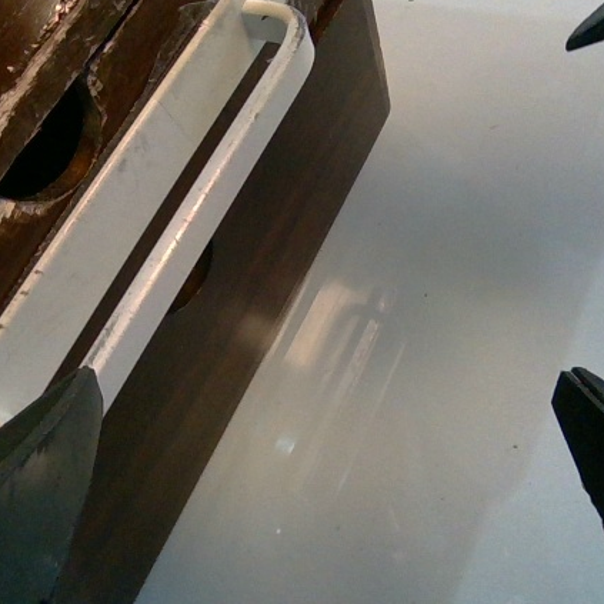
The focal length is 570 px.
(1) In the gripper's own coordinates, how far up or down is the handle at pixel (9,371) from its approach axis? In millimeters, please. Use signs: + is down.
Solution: +34
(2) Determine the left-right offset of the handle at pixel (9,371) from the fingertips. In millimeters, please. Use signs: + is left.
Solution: +81
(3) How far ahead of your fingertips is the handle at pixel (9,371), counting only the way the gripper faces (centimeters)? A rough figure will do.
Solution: 5
